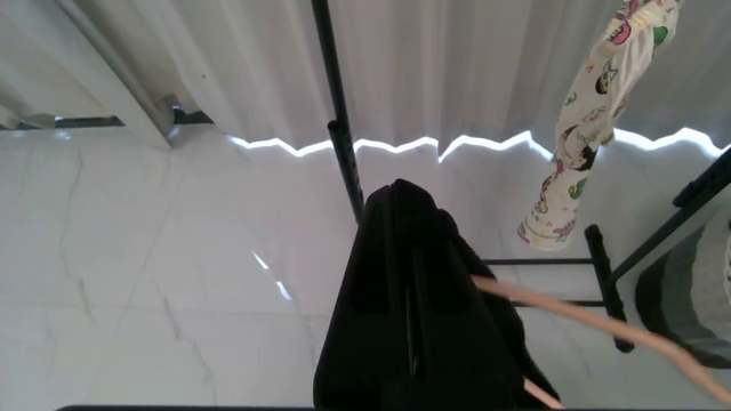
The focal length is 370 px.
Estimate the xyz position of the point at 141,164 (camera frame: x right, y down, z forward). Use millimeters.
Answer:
(-945, -181, 1567)

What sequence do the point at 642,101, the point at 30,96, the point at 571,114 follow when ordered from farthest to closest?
the point at 30,96 > the point at 642,101 > the point at 571,114

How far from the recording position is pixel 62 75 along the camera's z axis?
143.1cm

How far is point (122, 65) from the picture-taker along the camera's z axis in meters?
1.34

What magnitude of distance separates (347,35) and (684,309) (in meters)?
1.14

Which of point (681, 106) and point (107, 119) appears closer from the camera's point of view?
point (681, 106)

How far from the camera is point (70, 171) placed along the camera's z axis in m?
1.58

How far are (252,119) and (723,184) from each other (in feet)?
4.63

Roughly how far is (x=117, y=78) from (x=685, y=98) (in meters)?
1.97

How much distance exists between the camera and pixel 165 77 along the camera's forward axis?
1463 mm

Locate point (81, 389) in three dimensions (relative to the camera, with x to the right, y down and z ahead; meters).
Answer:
(-0.864, 0.560, 1.125)

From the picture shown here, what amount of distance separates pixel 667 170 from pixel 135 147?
212.2cm

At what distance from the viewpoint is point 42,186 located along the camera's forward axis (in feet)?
5.12

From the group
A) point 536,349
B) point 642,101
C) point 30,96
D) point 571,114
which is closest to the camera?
point 571,114

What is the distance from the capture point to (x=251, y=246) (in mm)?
1337

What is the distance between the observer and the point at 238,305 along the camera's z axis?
1.23 m

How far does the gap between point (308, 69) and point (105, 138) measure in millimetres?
1080

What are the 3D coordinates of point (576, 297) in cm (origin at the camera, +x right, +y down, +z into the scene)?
(66.2, 28.0, 114.8)

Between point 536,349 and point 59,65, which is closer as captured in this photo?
point 536,349

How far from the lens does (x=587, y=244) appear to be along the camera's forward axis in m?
1.23

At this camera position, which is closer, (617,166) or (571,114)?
(571,114)

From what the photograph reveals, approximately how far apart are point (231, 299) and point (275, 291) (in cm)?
15.2

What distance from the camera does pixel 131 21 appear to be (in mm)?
1232
